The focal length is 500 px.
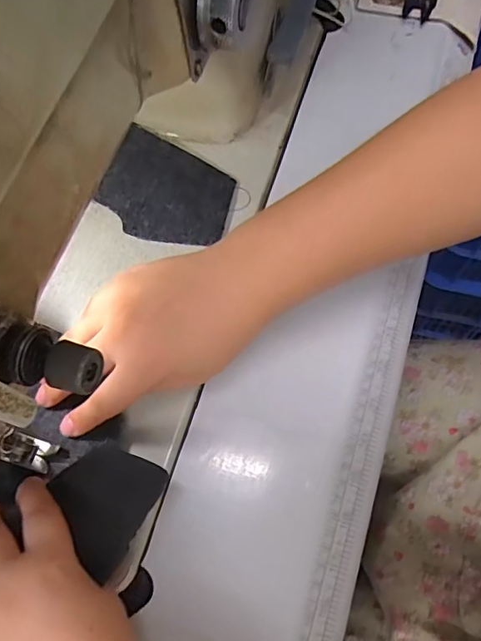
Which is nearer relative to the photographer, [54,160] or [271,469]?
[54,160]

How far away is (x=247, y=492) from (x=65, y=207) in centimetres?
18.8

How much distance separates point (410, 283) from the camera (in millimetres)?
357

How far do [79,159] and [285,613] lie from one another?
255 millimetres

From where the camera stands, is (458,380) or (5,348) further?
(458,380)

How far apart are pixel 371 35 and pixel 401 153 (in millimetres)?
207

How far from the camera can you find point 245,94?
1.229ft

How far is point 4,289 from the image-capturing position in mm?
191

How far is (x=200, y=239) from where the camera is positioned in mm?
363

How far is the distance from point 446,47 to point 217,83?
0.684ft

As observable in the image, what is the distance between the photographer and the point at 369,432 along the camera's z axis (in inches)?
12.47

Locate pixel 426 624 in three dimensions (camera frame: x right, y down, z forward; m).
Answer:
(0.146, 0.239, 0.378)

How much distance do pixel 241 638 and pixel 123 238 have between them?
27.2 centimetres

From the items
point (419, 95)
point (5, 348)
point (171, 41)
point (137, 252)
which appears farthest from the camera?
point (419, 95)

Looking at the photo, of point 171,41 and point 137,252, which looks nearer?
point 171,41

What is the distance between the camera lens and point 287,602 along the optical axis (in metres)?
0.27

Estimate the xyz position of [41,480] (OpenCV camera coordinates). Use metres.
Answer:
(-0.117, 0.094, 0.287)

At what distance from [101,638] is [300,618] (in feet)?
0.37

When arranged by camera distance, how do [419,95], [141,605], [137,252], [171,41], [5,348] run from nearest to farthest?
[5,348]
[171,41]
[141,605]
[137,252]
[419,95]

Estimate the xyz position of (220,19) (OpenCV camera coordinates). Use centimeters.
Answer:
(-0.9, -13.8, 24.3)

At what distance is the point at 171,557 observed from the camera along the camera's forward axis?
283mm

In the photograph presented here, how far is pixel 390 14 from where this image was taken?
0.43 m

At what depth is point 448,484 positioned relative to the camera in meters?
0.41
